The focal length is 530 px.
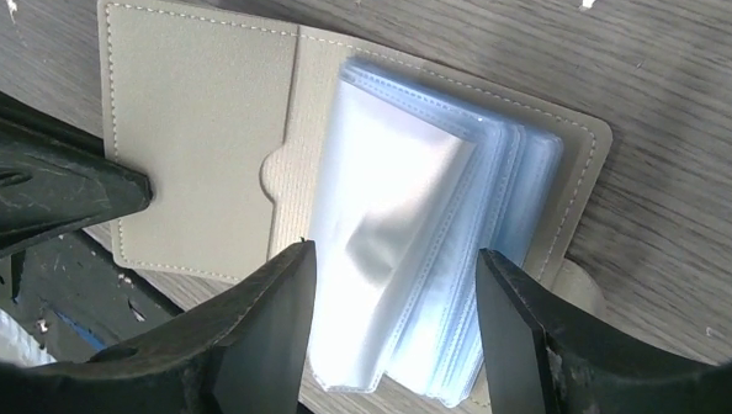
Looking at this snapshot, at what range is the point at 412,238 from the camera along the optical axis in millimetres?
148

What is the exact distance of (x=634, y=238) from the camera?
14.0 cm

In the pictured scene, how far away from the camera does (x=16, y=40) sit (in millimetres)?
280

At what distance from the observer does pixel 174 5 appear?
0.525 ft

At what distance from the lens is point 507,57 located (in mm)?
146

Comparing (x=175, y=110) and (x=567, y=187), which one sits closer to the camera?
(x=567, y=187)

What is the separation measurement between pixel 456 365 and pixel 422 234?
47 mm

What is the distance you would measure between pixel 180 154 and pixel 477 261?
10.7cm

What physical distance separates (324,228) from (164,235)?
0.071 m

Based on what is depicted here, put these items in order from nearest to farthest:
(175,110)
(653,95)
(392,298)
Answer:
1. (653,95)
2. (392,298)
3. (175,110)

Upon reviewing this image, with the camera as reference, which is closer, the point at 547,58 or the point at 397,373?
the point at 547,58

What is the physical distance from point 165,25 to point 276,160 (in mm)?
54

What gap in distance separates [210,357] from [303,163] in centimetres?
11.4

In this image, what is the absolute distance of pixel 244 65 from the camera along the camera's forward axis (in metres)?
0.170

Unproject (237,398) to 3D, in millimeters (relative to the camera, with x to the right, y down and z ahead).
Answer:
(-20, 29, 84)

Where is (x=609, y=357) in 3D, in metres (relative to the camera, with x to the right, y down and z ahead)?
(0.034, 0.021, 0.073)

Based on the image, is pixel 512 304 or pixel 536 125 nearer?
pixel 512 304

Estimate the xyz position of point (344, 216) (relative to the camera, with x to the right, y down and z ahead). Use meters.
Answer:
(-0.006, 0.003, 0.160)

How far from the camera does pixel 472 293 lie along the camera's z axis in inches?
6.05

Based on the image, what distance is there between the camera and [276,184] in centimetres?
19.0

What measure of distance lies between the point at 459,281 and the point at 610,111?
6.2cm

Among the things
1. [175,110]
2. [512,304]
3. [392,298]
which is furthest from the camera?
[175,110]

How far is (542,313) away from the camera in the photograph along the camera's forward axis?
0.095 m
